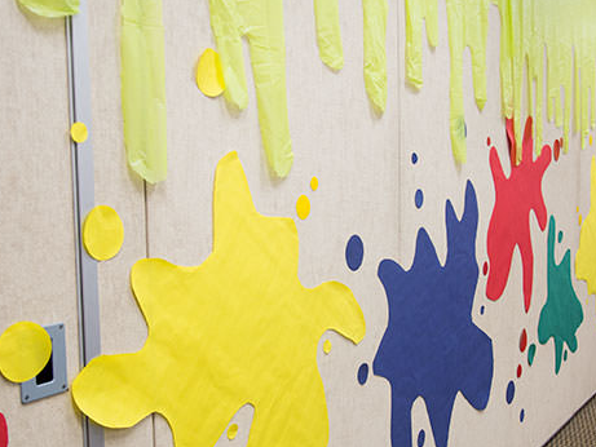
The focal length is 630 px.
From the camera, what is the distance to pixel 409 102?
2.08 m

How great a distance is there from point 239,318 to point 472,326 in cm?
133

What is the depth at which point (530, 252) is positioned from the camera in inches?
118

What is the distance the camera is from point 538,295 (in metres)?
3.09

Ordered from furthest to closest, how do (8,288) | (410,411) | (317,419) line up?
(410,411)
(317,419)
(8,288)

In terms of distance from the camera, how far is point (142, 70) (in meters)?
1.23

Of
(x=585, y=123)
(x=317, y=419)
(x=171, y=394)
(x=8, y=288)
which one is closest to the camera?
(x=8, y=288)

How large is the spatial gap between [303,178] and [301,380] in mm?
536

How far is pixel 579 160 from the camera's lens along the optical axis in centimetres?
361

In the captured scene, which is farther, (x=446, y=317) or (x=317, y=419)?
(x=446, y=317)

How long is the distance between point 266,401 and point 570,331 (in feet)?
8.48

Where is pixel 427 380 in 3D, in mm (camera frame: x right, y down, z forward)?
(457, 557, 2212)

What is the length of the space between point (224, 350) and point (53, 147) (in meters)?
0.59

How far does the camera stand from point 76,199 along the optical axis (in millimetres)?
1127

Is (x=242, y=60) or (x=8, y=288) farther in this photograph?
(x=242, y=60)

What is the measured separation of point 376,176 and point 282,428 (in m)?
0.81

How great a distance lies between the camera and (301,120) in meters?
1.64

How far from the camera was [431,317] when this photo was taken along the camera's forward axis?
2218 mm

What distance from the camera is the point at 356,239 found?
1.85 meters

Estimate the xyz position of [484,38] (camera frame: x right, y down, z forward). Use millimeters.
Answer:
(725, -722, 2499)

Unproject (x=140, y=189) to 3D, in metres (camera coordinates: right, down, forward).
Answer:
(-0.32, -0.07, 1.25)

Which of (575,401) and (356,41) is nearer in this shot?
(356,41)

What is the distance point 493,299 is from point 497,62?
3.22ft
